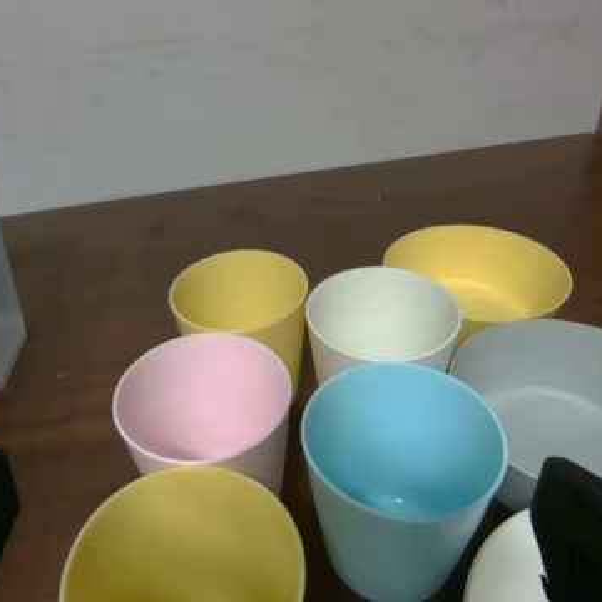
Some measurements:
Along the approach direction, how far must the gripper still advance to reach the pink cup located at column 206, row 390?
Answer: 15.9 cm
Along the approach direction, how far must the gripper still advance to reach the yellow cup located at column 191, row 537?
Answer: 8.1 cm
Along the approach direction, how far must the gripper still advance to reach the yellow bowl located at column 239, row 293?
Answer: 23.3 cm
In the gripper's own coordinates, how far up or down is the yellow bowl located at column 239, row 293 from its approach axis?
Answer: 6.4 cm down
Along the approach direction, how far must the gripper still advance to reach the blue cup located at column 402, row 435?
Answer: 13.1 cm
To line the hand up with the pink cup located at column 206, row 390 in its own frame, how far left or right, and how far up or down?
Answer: 3.1 cm to the left / 8.5 cm down
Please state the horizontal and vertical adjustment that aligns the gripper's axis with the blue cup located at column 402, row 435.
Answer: 6.2 cm to the right / 9.1 cm down
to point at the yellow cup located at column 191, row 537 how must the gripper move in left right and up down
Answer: 2.9 cm to the left / 10.1 cm down
